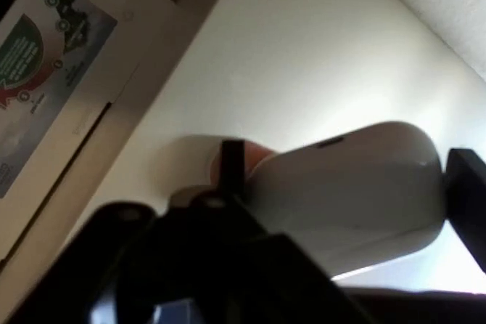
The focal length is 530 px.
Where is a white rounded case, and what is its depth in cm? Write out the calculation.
Location: (354, 193)
Endpoints: (329, 139), (369, 266)
Span in pixels = sqrt((369 - 329)**2 + (266 - 139)**2) = 133 px
Physical span ~ 4.1 cm
Distance = focal length * physical span / span in pixels = 530 * 4.1 / 133 = 16.3 cm
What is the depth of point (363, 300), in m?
0.094
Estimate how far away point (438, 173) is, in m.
0.162
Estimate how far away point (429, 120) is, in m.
0.494
